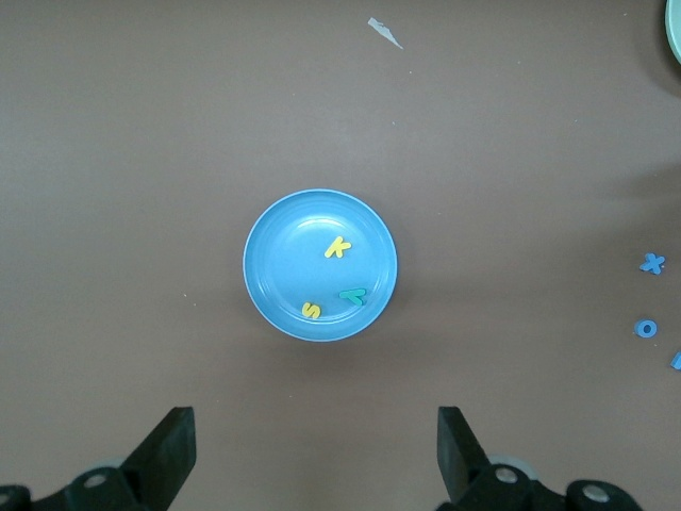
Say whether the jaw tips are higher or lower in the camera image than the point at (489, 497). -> higher
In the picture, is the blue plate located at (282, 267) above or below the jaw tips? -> above
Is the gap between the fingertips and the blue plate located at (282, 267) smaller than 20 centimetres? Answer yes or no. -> no
